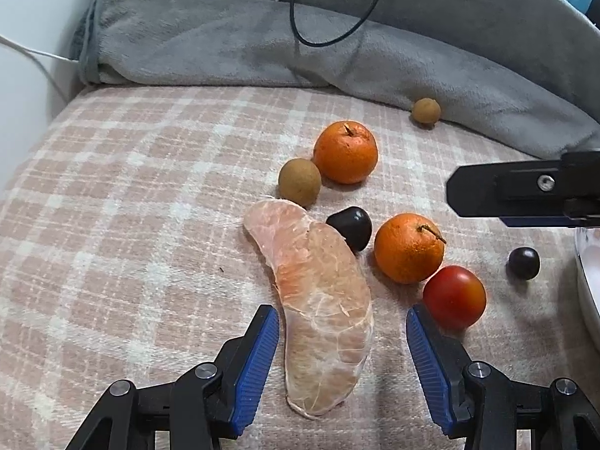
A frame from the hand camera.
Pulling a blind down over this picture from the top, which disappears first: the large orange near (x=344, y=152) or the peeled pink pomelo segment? the large orange
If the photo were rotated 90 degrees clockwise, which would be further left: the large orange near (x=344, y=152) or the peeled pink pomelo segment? the peeled pink pomelo segment
